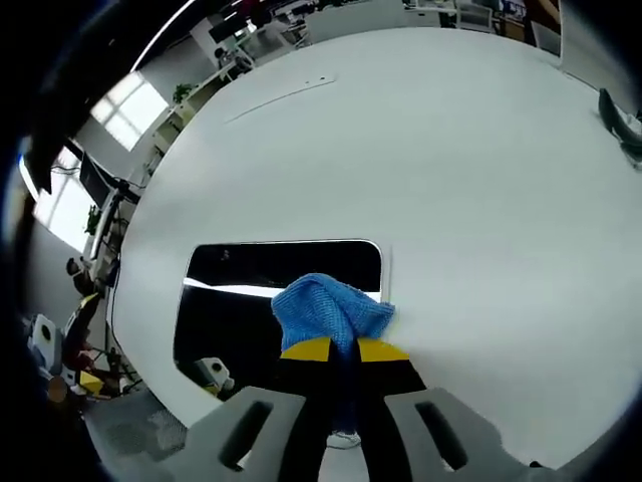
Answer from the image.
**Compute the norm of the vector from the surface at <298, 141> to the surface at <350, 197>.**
~12.4 centimetres.

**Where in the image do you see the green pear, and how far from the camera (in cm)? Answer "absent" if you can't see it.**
absent

